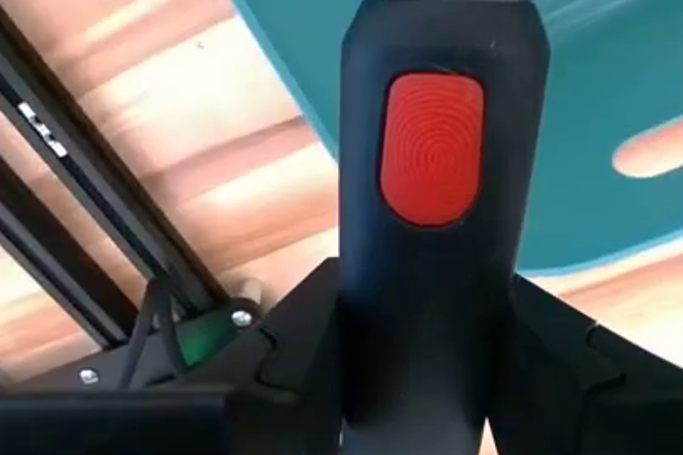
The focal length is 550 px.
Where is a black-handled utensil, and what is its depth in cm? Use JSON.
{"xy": [443, 203], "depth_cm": 7.0}
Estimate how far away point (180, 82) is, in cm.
24.7
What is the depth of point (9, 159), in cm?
27.1
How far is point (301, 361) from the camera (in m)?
0.066
